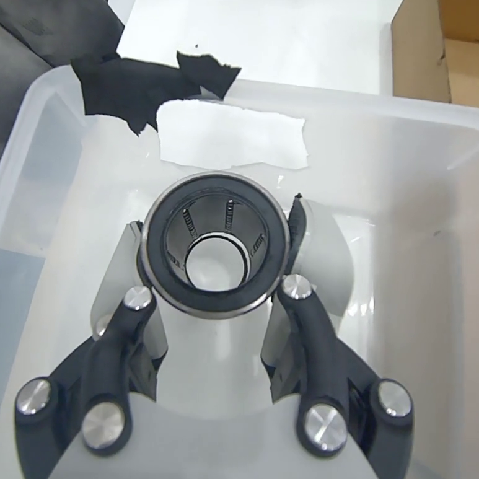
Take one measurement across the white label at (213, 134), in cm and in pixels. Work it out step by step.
True size ≈ 7.0 cm
Edge pixels: (158, 134), (302, 135)
Size in pixels = √((302 - 158)² + (135 - 134)²) = 144 px
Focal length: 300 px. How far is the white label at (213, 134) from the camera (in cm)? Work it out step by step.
Distance from the camera = focal length · true size / size in pixels = 300 · 7.0 / 144 = 14.6 cm
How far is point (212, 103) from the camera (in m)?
0.12
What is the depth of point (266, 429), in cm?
5.8
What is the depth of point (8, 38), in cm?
39.1
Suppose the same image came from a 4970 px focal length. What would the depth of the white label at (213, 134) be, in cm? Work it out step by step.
Distance from the camera = focal length · true size / size in pixels = 4970 · 7.0 / 144 = 241.6 cm
